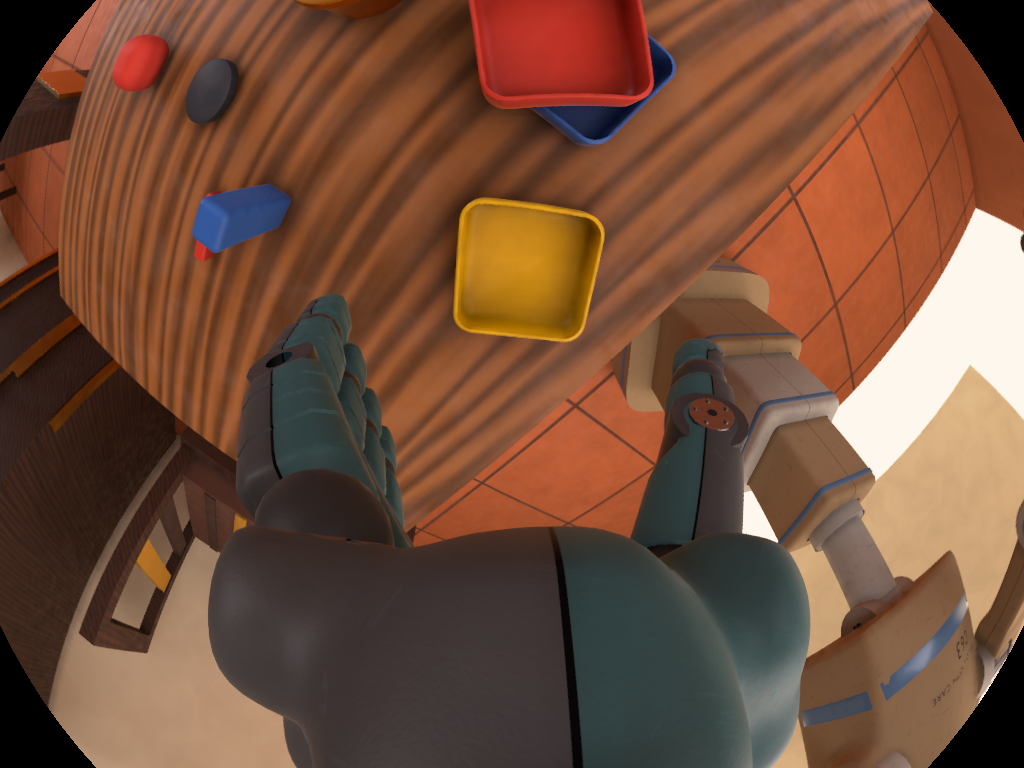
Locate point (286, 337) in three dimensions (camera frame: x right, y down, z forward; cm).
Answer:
(-8.0, -1.7, 10.2)

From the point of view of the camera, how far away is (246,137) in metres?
0.17

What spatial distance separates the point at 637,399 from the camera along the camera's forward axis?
3.571 feet

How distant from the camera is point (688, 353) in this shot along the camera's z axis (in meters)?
0.15

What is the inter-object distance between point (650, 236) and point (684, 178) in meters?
0.06

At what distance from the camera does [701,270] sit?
0.824 feet

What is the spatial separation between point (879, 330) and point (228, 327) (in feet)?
8.46

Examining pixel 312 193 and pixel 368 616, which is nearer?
pixel 368 616

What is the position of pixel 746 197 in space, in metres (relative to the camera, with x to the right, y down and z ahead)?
(0.199, -0.158, 0.211)

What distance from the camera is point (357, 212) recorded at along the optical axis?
221 mm

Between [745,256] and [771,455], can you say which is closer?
[771,455]

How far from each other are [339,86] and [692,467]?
1.027 ft

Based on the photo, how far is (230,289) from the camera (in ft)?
0.80

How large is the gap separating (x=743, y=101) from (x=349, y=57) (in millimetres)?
307

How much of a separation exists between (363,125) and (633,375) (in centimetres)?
99.8

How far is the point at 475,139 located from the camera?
0.20m

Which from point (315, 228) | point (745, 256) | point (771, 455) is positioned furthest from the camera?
point (745, 256)

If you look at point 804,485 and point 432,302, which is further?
point 804,485

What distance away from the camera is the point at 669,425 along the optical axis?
0.373 feet

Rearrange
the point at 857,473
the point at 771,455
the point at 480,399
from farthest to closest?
the point at 771,455
the point at 857,473
the point at 480,399

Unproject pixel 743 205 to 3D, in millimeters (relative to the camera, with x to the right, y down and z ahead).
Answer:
(197, -152, 215)

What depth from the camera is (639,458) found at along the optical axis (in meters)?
1.55

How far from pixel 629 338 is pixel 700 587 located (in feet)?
0.89
